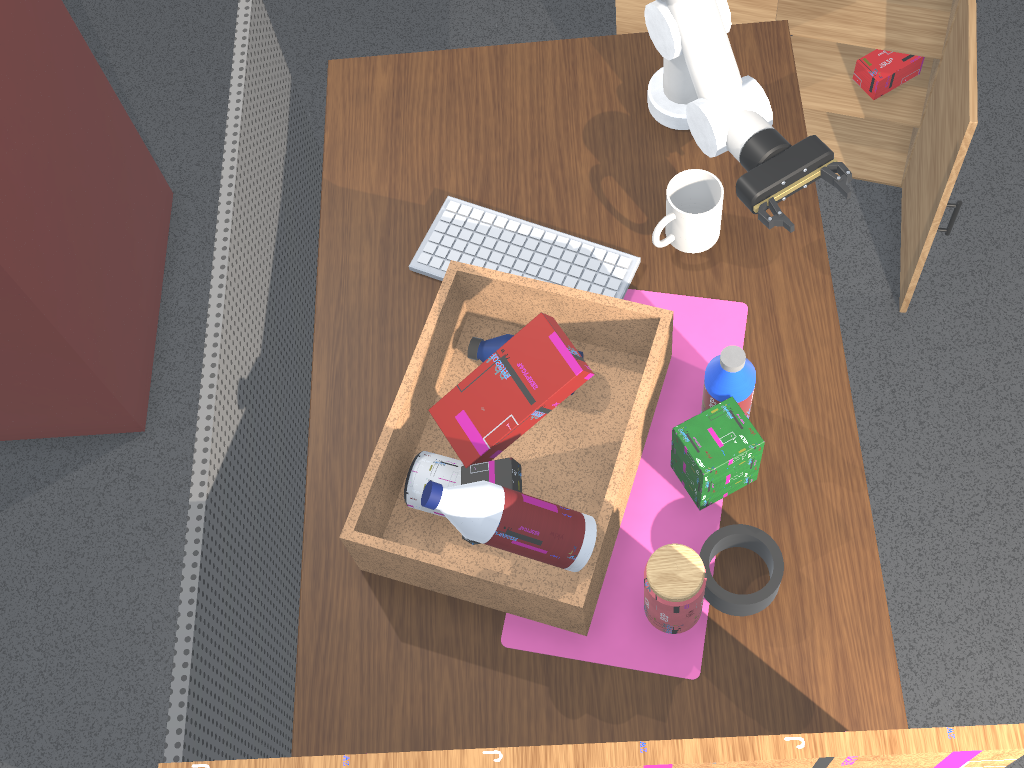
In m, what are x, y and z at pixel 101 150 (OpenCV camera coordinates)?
(-0.868, -0.494, 2.600)

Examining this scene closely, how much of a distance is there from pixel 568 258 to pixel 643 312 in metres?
0.208

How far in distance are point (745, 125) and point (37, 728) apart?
182.5cm

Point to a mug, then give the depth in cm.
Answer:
(691, 199), 173.8 cm

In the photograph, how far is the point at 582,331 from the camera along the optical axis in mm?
1647

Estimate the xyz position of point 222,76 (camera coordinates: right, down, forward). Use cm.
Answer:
(-75.2, -79.8, 319.4)

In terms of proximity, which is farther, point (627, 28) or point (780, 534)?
point (627, 28)

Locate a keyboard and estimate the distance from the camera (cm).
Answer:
(520,250), 173.7 cm

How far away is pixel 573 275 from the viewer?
1708 millimetres

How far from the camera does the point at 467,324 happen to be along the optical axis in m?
1.705

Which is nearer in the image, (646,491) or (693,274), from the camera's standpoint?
(646,491)

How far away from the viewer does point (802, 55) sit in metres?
2.762

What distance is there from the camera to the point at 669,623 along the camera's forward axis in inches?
56.78

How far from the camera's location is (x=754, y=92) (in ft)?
5.458

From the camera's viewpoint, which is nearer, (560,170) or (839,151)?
(560,170)

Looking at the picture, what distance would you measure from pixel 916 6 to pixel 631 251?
1.177 meters

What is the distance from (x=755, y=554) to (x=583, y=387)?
1.036 ft

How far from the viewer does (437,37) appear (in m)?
3.184

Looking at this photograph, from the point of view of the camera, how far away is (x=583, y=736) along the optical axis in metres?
1.443
